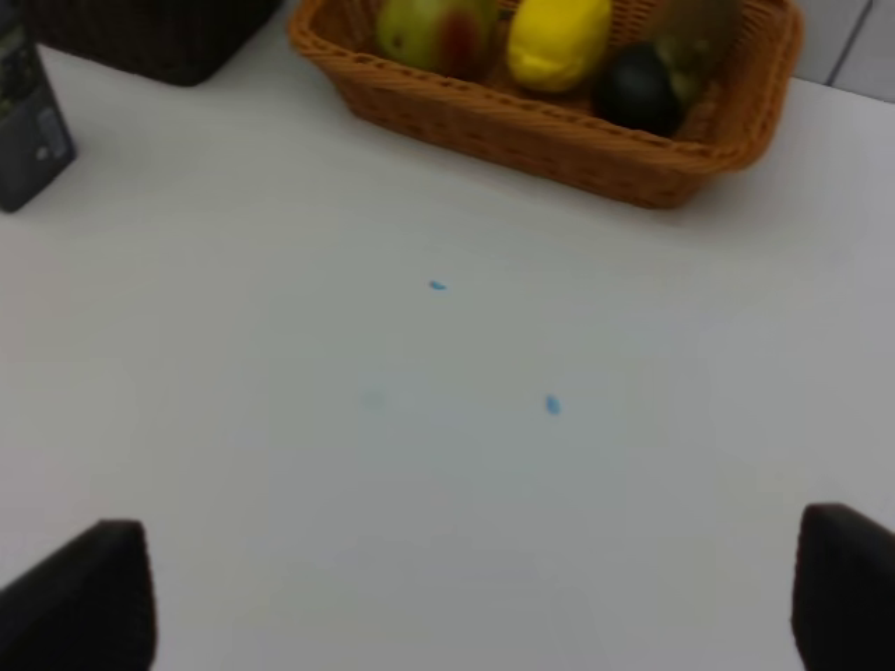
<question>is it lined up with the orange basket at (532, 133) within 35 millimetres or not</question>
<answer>no</answer>
